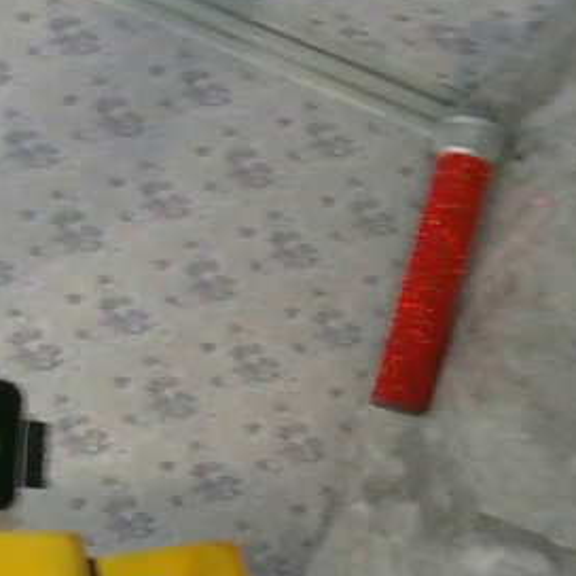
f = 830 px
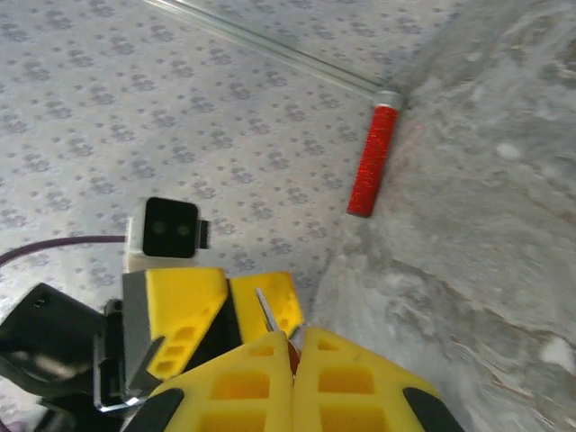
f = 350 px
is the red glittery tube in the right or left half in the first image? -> right
